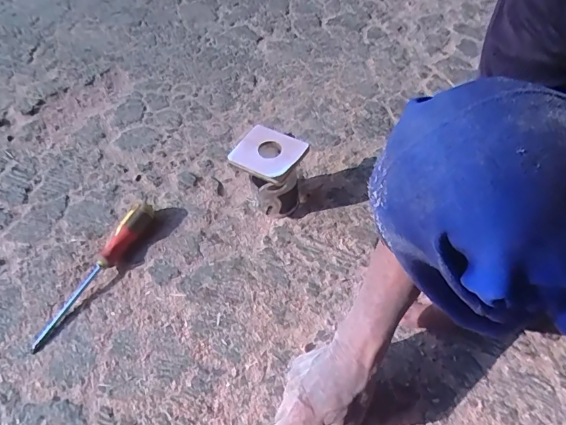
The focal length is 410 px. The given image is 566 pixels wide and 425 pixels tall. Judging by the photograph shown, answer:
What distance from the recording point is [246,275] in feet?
1.870

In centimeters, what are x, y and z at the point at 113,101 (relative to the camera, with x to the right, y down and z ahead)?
(-32.5, -21.3, 78.4)

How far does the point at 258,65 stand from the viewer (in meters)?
0.866

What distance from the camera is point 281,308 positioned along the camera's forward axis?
1.785 feet

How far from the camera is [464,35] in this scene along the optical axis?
95.4 centimetres

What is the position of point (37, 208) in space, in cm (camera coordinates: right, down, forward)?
(-37.8, -0.7, 63.1)

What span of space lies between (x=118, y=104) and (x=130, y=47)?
7.33 inches

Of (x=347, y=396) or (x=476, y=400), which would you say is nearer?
(x=347, y=396)

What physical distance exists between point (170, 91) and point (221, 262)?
1.326ft

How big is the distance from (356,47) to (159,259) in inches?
25.21

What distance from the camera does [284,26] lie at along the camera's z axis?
3.135 ft

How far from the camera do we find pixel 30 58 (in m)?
0.836

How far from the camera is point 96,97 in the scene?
0.796 m

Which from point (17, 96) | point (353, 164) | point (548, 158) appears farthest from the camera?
point (17, 96)

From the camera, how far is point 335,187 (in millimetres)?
667

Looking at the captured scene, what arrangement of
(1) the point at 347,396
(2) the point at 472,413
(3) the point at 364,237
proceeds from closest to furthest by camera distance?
(1) the point at 347,396
(2) the point at 472,413
(3) the point at 364,237

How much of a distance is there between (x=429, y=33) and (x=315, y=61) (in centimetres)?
29.8

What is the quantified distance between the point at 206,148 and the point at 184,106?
115mm

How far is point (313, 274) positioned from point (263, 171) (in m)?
0.163

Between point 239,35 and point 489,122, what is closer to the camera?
point 489,122

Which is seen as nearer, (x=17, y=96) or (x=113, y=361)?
(x=113, y=361)

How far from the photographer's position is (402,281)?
0.417m

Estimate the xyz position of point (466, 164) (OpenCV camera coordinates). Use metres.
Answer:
(0.091, -0.024, 0.202)
